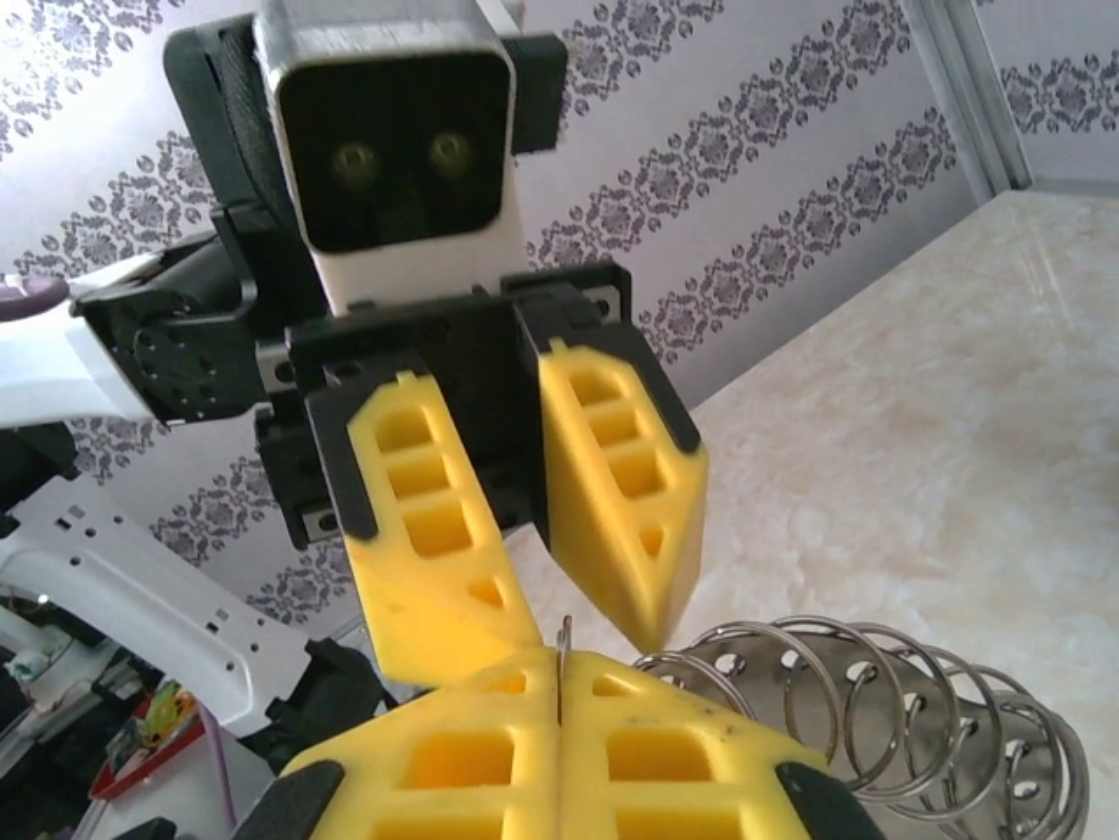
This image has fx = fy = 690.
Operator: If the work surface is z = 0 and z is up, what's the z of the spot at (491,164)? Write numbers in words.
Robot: thirty-four centimetres
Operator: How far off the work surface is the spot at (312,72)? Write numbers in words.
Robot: thirty-seven centimetres
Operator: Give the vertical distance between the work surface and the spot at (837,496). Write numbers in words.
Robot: zero centimetres
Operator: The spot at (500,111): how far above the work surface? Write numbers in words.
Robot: thirty-five centimetres
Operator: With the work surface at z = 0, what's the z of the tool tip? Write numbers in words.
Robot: twenty-nine centimetres
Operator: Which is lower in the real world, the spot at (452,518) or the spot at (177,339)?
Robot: the spot at (452,518)
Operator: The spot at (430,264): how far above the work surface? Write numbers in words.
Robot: thirty-three centimetres
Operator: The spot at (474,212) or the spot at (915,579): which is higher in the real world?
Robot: the spot at (474,212)
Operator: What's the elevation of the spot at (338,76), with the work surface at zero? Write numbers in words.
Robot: thirty-seven centimetres
